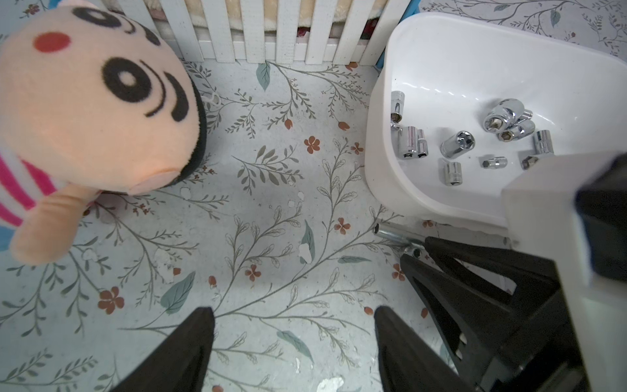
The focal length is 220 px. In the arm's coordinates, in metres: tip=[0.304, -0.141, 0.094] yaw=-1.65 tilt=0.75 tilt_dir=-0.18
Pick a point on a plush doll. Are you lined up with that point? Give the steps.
Plush doll: at (85, 102)
Where the gripper would land, going straight down: (289, 291)
Gap right in the image ≈ -0.101 m
Gap up in the image ≈ 0.089 m
Image right, in the arm's axes = (cos(yaw), sin(yaw)) = (cos(-1.65), sin(-1.65)) = (-0.079, -0.997)
Image up, in the arm's axes = (-sin(yaw), cos(yaw)) = (0.997, -0.079)
Move = gap right × image right + gap up × image up = -0.101 × (-0.079, -0.997) + 0.089 × (0.997, -0.079) = (0.097, 0.094) m
New position = tip + move = (0.304, -0.141) + (0.097, 0.094) = (0.401, -0.047) m
Length of the move = √(0.097² + 0.094²) = 0.135 m
Lined up (within 0.02 m)? 0.135 ≥ 0.02, so no
